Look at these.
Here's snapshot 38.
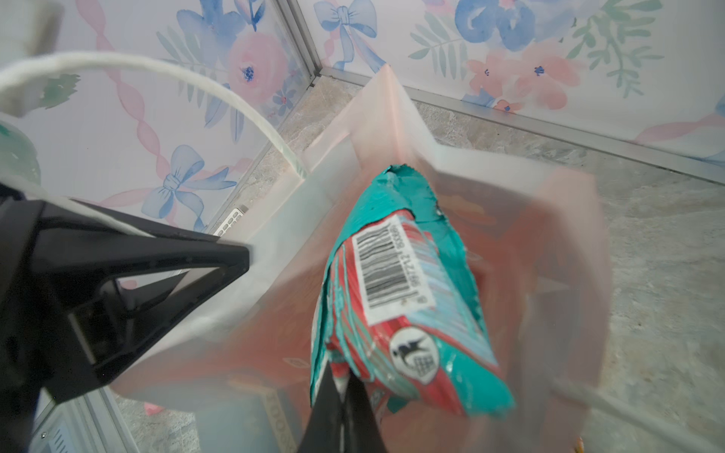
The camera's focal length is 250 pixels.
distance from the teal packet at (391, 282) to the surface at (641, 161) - 18 inches.
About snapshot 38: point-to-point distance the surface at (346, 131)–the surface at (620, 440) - 15 inches.
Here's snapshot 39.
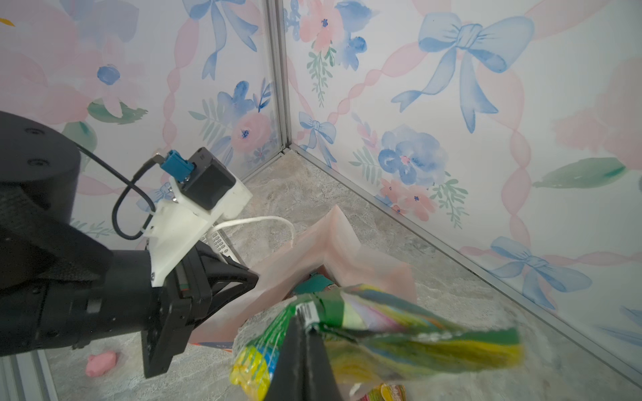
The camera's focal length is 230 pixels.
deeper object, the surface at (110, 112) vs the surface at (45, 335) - The surface at (110, 112).
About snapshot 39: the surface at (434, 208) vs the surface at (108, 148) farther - The surface at (434, 208).
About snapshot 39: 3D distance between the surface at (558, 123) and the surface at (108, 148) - 29 inches.
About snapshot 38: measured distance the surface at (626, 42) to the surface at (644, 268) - 9 inches.
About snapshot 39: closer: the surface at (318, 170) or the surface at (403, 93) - The surface at (403, 93).
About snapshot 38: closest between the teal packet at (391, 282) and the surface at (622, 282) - The teal packet at (391, 282).
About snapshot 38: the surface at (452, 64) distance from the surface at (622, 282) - 14 inches.
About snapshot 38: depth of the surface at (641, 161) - 13 inches.
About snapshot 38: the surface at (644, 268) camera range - 11 inches.
